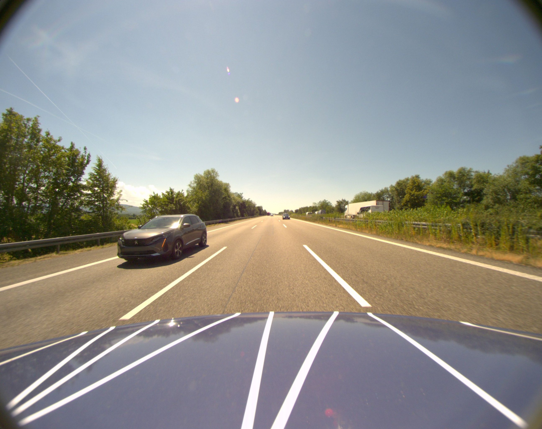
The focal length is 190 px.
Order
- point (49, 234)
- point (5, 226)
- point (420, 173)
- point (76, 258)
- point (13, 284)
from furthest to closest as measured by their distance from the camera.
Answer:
point (420, 173)
point (49, 234)
point (5, 226)
point (76, 258)
point (13, 284)

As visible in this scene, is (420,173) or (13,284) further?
(420,173)

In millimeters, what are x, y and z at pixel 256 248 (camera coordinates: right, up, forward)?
(-757, -1548, 9146)

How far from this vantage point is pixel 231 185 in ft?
208

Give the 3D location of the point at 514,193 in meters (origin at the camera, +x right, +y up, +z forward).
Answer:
(32.91, 3.18, 25.81)

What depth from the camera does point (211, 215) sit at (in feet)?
129

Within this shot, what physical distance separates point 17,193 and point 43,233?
2.32 metres

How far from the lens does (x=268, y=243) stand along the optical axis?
34.7ft

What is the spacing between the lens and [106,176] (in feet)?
47.9

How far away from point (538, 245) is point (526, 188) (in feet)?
104

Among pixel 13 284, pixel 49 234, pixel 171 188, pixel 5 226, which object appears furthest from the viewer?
pixel 171 188

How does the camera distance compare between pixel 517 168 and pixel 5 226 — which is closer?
pixel 5 226

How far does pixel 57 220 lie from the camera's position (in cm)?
1197

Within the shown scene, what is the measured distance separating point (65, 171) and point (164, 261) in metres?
11.6

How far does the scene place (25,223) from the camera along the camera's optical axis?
10.3 metres

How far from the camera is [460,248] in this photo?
7.37 meters

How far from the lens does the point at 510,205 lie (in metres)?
24.6

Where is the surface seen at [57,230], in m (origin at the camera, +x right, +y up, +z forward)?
(-13.01, -0.84, 11.53)

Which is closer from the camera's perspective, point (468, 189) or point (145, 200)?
point (145, 200)

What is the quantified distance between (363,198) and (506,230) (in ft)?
194

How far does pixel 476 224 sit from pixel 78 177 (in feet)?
72.7

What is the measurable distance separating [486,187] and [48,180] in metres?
47.9

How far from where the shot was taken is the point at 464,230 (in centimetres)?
789
